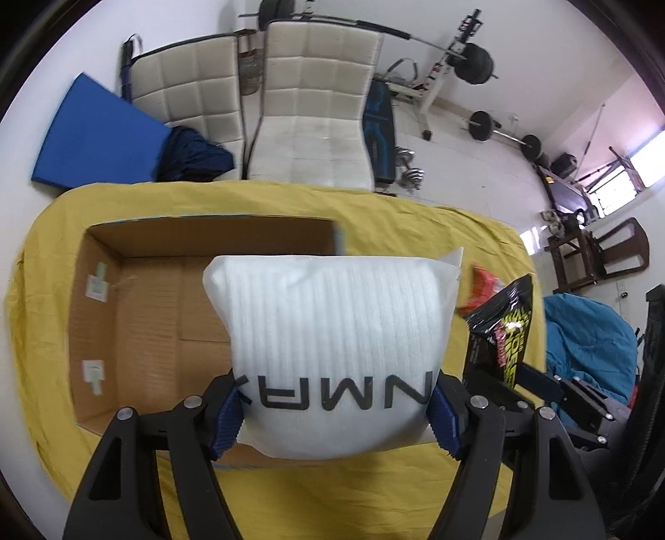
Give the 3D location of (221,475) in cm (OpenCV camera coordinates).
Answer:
(-15.6, 26.8, 25.3)

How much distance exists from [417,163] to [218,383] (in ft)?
5.58

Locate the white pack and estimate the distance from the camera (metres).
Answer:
(333,340), 0.082 metres

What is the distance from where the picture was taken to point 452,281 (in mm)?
90

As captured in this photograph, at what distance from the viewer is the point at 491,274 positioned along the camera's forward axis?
0.41 meters

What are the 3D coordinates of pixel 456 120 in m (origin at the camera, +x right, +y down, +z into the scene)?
(1.108, -1.464, 1.764)

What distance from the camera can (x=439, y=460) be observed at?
318 mm

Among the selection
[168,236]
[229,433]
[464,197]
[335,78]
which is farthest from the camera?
[464,197]

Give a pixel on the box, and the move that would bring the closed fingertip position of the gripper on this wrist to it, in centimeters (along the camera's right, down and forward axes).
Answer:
(137, 316), offset (-28.1, 1.4, 15.3)

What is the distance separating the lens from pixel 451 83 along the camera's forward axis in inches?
58.75

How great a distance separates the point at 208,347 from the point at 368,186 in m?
0.69

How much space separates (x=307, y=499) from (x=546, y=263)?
222.7 centimetres

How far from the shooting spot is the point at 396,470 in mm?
303

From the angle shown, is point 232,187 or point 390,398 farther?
point 232,187

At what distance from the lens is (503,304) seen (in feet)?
0.45

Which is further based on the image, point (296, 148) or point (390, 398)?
point (296, 148)

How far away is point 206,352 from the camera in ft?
0.97

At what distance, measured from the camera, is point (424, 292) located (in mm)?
88

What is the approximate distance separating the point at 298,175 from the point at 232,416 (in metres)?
0.79
